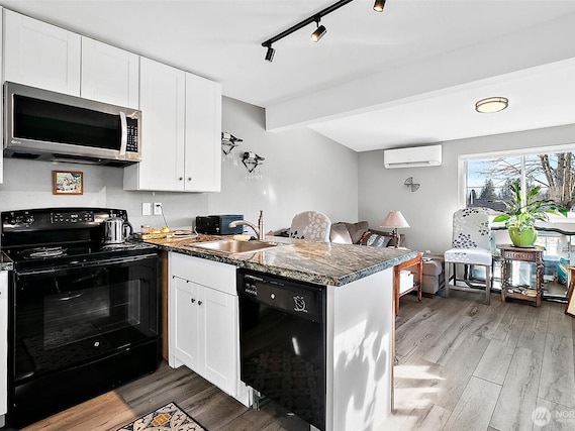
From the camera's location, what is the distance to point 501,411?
5.86ft

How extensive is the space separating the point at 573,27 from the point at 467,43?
1.96ft

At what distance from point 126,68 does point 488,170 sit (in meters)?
4.70

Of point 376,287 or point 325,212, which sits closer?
point 376,287

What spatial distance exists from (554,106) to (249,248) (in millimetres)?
3583

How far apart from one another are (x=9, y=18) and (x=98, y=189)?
1.16 m

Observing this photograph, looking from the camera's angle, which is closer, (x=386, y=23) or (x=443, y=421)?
(x=443, y=421)

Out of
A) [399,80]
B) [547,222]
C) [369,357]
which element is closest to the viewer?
[369,357]

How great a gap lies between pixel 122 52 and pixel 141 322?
197 cm

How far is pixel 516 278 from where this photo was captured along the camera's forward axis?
13.2 feet

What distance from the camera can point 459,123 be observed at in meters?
3.99

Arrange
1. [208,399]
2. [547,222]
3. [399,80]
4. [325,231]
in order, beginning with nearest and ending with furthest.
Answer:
[208,399] < [399,80] < [325,231] < [547,222]

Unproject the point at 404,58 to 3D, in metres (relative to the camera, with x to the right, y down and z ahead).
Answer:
(0.95, -1.27, 2.48)

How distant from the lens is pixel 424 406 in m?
1.86

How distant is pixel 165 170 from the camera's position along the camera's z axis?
8.67 feet

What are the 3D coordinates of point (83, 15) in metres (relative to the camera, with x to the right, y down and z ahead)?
(-1.30, -1.28, 2.07)

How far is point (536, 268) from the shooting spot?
370cm

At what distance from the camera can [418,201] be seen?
5071 millimetres

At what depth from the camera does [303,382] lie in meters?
1.49

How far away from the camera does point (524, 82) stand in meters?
2.82

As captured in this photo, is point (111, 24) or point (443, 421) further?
point (111, 24)

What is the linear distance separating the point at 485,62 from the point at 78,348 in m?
3.31

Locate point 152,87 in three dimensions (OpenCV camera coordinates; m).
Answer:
(-1.08, -1.03, 2.56)
